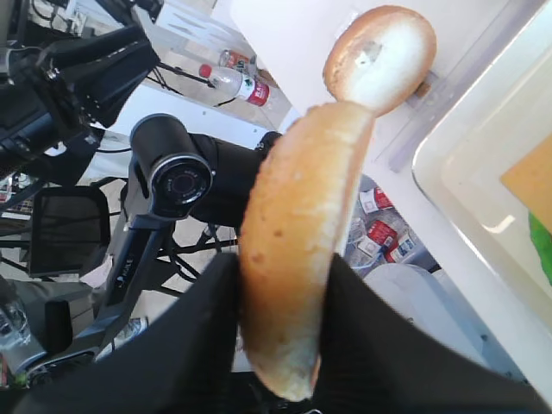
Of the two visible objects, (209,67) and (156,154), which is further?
(209,67)

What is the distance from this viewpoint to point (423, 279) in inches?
24.67

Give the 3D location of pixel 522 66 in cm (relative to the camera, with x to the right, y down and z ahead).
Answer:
(18.0, -9.3, 31.3)

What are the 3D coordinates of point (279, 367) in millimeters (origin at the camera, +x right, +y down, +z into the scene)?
(0, 43, 105)

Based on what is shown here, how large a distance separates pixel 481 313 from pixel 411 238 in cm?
78.1

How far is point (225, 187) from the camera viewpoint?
18.05 inches

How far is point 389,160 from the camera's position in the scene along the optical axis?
1.308 ft

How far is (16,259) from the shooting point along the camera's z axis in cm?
291.7

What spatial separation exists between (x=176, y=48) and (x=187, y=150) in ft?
3.273

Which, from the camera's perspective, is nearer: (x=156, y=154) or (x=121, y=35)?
(x=121, y=35)

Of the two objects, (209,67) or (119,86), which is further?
(209,67)

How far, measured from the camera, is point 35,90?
1.089ft

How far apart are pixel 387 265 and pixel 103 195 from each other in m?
1.820

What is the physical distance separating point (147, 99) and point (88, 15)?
645mm

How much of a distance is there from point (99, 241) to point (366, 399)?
2.203 m

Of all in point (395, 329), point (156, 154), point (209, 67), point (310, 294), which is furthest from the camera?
point (209, 67)

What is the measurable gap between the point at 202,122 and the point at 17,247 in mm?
2573

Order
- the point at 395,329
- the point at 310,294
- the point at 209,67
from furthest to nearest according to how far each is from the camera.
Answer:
1. the point at 209,67
2. the point at 310,294
3. the point at 395,329

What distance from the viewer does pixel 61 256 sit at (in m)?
1.961

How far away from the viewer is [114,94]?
0.359 metres

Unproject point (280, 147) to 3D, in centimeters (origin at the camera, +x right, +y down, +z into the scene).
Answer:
(0.1, -1.2, 11.1)

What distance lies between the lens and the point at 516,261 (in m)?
0.298

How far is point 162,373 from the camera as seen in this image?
0.201 feet
